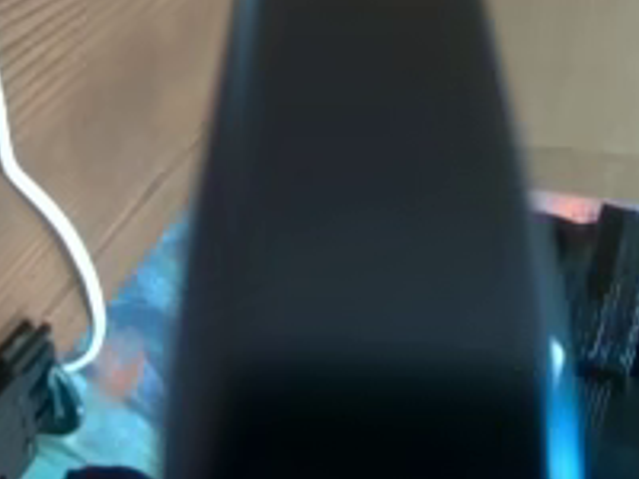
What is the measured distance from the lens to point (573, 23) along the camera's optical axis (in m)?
0.885

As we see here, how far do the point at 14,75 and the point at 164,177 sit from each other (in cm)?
25.2

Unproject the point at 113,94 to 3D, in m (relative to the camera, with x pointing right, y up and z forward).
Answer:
(-0.149, 0.105, 0.744)

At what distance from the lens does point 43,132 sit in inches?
25.86

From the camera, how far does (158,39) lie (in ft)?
2.635

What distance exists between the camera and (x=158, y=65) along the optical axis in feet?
2.658

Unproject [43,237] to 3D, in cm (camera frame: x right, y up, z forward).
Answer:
(-18.1, 0.1, 67.6)

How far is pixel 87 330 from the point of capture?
0.760 m

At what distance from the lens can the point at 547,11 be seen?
2.902ft

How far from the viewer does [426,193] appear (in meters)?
0.054

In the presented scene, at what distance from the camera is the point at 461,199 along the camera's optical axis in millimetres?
53

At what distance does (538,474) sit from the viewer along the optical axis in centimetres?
4.6

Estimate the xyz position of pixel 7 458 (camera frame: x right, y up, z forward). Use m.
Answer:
(-0.188, -0.132, 0.621)
